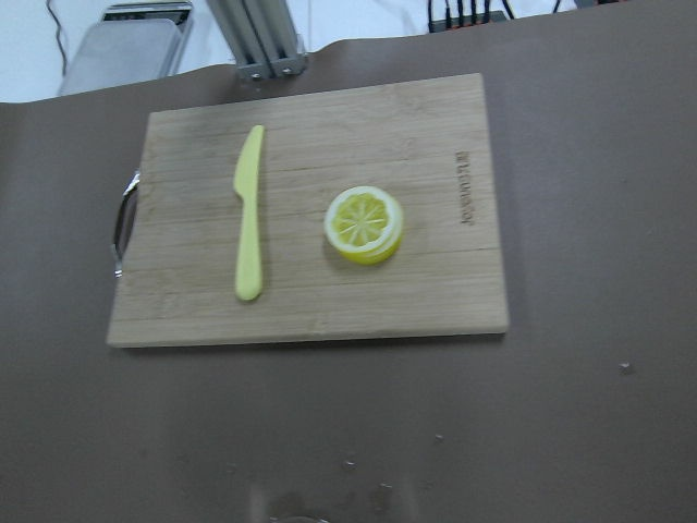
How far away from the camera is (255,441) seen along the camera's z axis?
1.281 ft

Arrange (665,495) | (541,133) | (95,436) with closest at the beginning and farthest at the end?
(665,495), (95,436), (541,133)

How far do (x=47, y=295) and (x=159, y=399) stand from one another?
16.2 cm

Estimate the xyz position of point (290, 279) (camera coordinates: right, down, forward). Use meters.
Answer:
(-0.050, 0.016, 0.418)

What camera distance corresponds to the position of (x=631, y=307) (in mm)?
379

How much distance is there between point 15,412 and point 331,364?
0.282 meters

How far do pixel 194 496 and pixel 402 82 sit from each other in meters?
0.396

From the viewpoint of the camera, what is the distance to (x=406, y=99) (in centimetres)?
46.5

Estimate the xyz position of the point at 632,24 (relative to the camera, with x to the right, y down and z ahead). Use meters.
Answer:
(0.266, -0.222, 0.472)

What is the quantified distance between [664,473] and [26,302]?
545mm

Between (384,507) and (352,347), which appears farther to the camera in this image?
(352,347)

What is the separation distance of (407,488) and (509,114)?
328mm

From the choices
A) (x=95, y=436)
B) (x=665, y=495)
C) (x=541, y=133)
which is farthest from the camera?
(x=541, y=133)

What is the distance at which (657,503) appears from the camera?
33.0 cm

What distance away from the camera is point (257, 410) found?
0.399 metres

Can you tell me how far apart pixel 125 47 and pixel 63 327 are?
1.370ft

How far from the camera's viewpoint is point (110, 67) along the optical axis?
67.2cm

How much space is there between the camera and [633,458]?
0.342 m

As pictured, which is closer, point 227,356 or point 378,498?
point 378,498

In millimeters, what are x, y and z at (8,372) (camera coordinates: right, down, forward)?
(-307, 101, 451)

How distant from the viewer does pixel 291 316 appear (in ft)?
1.333

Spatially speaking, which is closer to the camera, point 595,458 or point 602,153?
point 595,458

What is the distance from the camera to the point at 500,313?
0.378 metres
